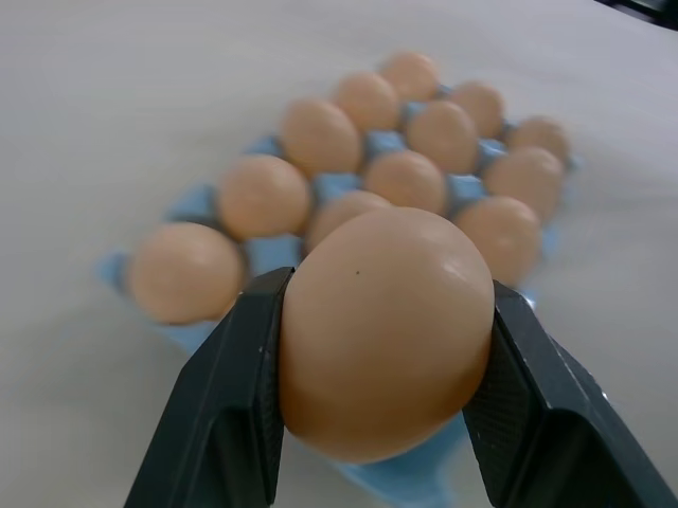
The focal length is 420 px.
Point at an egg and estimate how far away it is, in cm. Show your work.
Pixel: (389, 302)
Edge pixels: (280, 330), (490, 341)
Span in the image = √((490 − 280)² + (341 − 330)²) = 210 px
Physical span ≈ 3.6 cm
Distance from the camera = focal length × physical span ÷ span in the image = 420 × 3.6 ÷ 210 = 7.2 cm
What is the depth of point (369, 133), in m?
0.220
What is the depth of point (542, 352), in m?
0.065
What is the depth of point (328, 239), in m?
0.082
